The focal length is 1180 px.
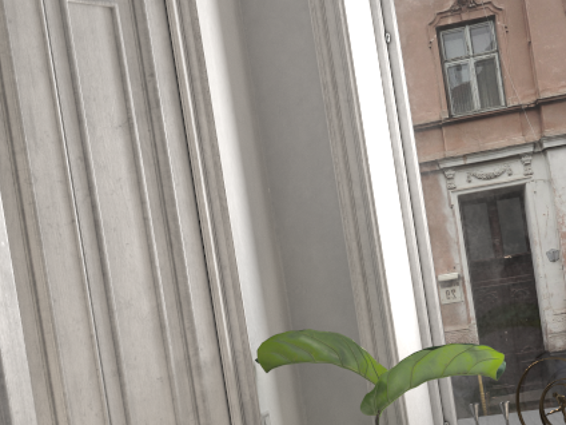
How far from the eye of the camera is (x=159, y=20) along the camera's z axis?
3.45 metres

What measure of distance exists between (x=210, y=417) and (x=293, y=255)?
911mm

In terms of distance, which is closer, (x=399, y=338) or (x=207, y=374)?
(x=207, y=374)

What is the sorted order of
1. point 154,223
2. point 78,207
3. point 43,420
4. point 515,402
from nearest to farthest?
point 43,420
point 78,207
point 154,223
point 515,402

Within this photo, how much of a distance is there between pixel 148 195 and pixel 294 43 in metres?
1.03

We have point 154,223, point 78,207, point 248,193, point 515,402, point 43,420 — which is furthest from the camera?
point 515,402

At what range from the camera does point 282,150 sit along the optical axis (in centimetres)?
412

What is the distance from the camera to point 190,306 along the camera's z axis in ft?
11.0

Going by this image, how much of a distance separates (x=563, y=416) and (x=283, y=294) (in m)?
1.09

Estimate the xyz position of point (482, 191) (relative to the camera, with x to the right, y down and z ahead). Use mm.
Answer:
(749, -78, 4428)

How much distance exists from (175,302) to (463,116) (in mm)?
1607

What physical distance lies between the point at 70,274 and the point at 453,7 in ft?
6.79

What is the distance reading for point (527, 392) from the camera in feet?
14.3

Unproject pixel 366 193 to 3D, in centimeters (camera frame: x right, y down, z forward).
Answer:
(28, -6, 402)

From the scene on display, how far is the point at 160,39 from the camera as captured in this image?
344 centimetres

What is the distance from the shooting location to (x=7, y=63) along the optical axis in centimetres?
301

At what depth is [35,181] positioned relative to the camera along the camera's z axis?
3.01m

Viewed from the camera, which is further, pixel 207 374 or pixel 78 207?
pixel 207 374

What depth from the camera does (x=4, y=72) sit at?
3.01 metres

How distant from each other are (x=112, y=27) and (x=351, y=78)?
3.28 ft

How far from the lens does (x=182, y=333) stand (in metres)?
3.34

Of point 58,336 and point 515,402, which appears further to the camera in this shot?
point 515,402

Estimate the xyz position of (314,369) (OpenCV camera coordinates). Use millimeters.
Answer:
(108, 543, 4072)
